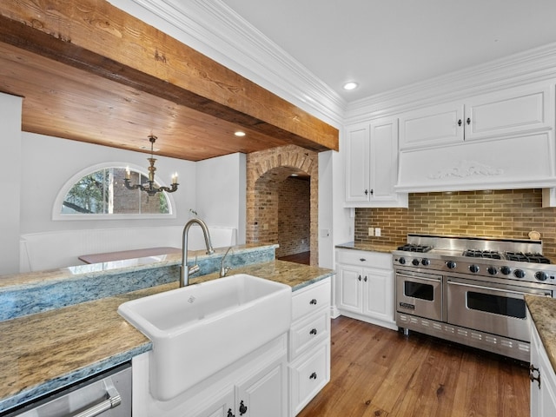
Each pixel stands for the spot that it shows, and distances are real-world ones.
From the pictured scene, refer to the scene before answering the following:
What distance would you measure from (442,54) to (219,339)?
9.13 feet

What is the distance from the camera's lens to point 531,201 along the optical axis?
103 inches

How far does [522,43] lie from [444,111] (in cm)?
74

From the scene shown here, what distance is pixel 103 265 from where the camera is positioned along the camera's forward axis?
152 cm

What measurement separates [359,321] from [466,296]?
1.20 metres

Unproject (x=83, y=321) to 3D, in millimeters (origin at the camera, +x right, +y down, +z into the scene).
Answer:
(-826, 479, 1132)

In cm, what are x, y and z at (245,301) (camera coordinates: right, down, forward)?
(-22, 64, 183)

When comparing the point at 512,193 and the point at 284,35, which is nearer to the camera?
the point at 284,35

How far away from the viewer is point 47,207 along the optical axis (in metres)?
4.08

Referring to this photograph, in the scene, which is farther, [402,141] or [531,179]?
[402,141]

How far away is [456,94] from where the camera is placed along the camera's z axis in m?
2.69

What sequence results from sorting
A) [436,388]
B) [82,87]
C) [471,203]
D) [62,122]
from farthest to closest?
[62,122] > [471,203] > [82,87] > [436,388]

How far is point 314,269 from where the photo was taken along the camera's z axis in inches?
81.8

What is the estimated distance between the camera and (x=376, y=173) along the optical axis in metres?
3.23

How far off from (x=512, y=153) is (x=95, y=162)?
18.6 feet

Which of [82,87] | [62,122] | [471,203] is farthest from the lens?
[62,122]

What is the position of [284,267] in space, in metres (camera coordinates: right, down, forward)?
(0.05, 0.48, 2.17)

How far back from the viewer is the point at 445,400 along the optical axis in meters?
1.90

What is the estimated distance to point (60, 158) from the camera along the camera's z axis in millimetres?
4191

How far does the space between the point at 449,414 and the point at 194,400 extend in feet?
5.73

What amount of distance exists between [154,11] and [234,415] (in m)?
2.13

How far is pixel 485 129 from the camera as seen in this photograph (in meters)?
2.56

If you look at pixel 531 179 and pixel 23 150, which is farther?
pixel 23 150
